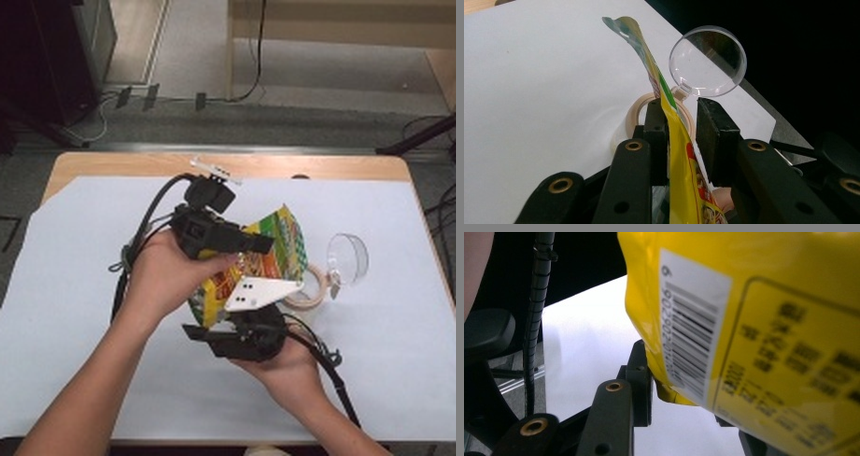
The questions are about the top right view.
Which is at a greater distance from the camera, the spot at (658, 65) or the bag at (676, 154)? The spot at (658, 65)
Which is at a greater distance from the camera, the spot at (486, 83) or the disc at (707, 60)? The spot at (486, 83)
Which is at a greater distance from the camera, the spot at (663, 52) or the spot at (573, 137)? The spot at (663, 52)
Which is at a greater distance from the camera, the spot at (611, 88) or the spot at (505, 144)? The spot at (611, 88)
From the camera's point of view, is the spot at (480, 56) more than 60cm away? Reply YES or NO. NO
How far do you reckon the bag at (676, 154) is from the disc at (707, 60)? 15.8cm
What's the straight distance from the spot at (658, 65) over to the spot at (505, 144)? 26.5cm
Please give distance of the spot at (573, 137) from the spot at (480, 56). 16.1cm
